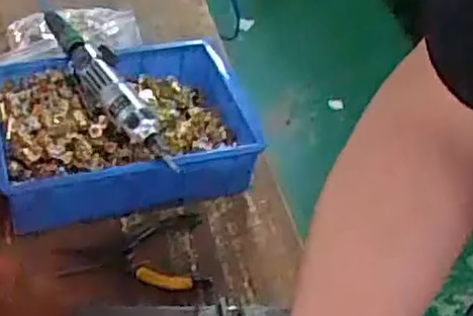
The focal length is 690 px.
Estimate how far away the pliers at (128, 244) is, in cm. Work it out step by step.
Opposite edges: (54, 250), (209, 281)
True span parallel to the image plane ≈ 16.5 cm
Span in the image = √((209 − 54)² + (281 − 250)²) = 158 px
Distance = focal length × true span ÷ span in the image = 690 × 16.5 ÷ 158 = 72.1 cm
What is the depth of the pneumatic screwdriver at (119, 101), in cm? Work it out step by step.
Opposite edges: (44, 12), (178, 172)
True span parallel to the image plane ≈ 24.0 cm
Span in the image = √((178 − 44)² + (172 − 12)²) = 209 px
Distance = focal length × true span ÷ span in the image = 690 × 24.0 ÷ 209 = 79.2 cm
